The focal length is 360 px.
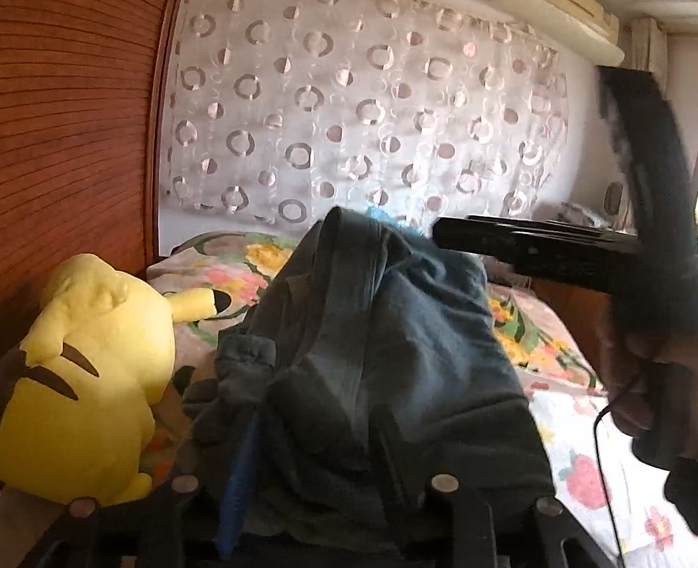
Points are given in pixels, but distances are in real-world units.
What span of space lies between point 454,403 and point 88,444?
0.343 metres

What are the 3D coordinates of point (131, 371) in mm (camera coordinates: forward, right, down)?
(392, -285, 109)

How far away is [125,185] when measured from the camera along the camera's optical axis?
2.499ft

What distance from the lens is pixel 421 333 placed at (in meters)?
0.188

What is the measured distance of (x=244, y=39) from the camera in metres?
1.469

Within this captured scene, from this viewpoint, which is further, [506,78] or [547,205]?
[547,205]

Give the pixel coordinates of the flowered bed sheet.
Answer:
(615, 487)

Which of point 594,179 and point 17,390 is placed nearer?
point 17,390

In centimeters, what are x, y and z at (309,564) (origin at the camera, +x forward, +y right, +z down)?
(11.3, -1.4, 11.6)

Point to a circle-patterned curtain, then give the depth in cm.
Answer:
(367, 115), 173.0 cm

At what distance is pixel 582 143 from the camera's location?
70.59 inches

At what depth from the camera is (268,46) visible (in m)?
1.507

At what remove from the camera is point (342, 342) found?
0.178 meters

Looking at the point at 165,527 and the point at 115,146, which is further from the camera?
the point at 115,146

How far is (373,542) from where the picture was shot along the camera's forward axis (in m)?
0.106

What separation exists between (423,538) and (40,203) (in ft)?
2.293

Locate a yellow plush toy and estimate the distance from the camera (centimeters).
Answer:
[78, 381], 29.5 centimeters

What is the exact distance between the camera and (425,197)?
1.953m

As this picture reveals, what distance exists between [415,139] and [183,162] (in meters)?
1.272

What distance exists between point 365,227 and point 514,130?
197.6cm
